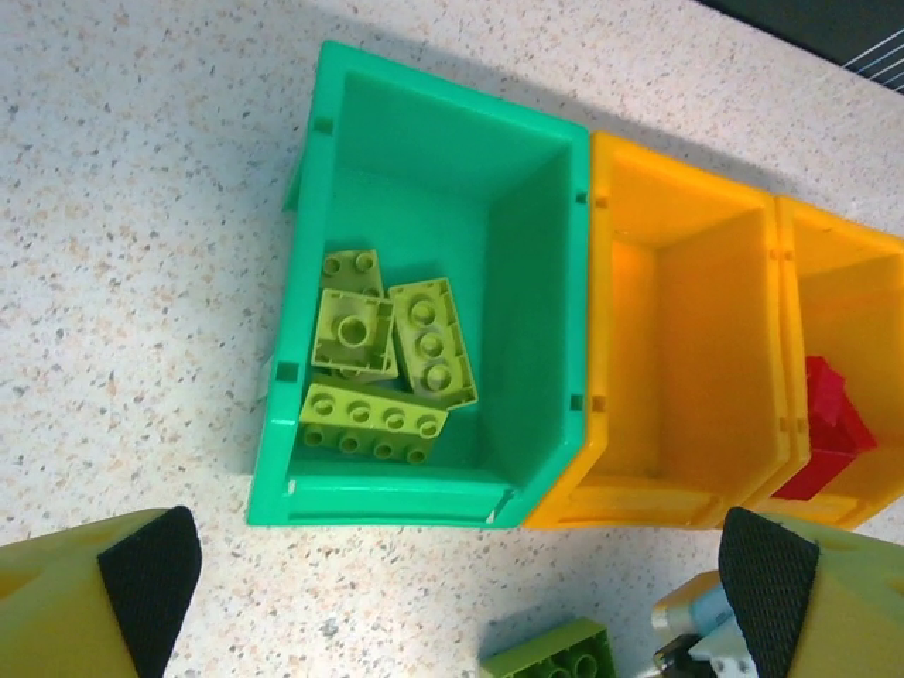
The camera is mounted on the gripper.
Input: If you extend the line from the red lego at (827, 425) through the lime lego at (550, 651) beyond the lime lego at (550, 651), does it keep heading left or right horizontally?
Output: left
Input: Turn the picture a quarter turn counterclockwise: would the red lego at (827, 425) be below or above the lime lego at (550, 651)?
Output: above
